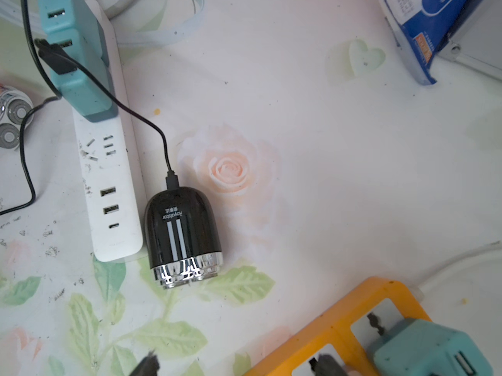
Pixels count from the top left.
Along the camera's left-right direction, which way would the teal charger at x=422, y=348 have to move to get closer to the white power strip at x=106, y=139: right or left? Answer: left
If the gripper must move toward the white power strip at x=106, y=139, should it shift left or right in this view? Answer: left
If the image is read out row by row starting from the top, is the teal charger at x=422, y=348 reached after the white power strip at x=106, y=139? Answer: yes
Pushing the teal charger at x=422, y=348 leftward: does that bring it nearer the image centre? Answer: yes
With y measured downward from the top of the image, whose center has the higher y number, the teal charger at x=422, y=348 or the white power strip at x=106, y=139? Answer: the teal charger
